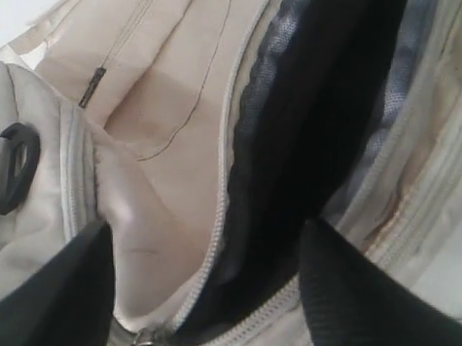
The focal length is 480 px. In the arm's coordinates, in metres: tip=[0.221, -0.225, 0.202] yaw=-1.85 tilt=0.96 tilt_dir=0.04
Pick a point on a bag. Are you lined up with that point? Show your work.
Bag: pixel (299, 37)
Where the gripper would land if lowered straight down: (330, 333)
Offset right in the picture ≈ 0.025 m (measured in the arm's xy plane; from this camera angle, the point appears left of the landing spot)
Offset up in the picture ≈ 0.088 m
Picture right, in the arm's axes = (cos(yaw), sin(yaw)) = (cos(-1.85), sin(-1.85)) = (-0.276, -0.961)
Picture up, in the arm's axes = (-sin(yaw), cos(yaw)) = (0.961, -0.276)
Move = offset right × picture right + offset up × picture up = 0.025 × (-0.276, -0.961) + 0.088 × (0.961, -0.276) = (0.078, -0.048) m
Goal = tip + move = (0.221, -0.225) + (0.078, -0.048) = (0.299, -0.273) m
Length of the move = √(0.078² + (-0.048)²) = 0.092 m
Lined up (within 0.02 m)? 0.092 ≥ 0.02, so no
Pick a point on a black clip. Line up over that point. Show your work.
Black clip: pixel (23, 139)
Where the gripper would land if lowered straight down: (330, 333)
Offset right in the picture ≈ -0.120 m
Offset up in the picture ≈ 0.083 m
Picture right, in the arm's axes = (cos(yaw), sin(yaw)) = (cos(-1.85), sin(-1.85)) = (-0.276, -0.961)
Picture up, in the arm's axes = (-sin(yaw), cos(yaw)) = (0.961, -0.276)
Move = offset right × picture right + offset up × picture up = -0.120 × (-0.276, -0.961) + 0.083 × (0.961, -0.276) = (0.113, 0.092) m
Goal = tip + move = (0.221, -0.225) + (0.113, 0.092) = (0.334, -0.133) m
Length of the move = √(0.113² + 0.092²) = 0.146 m
Lined up to begin with (within 0.02 m)? 0.146 ≥ 0.02, so no
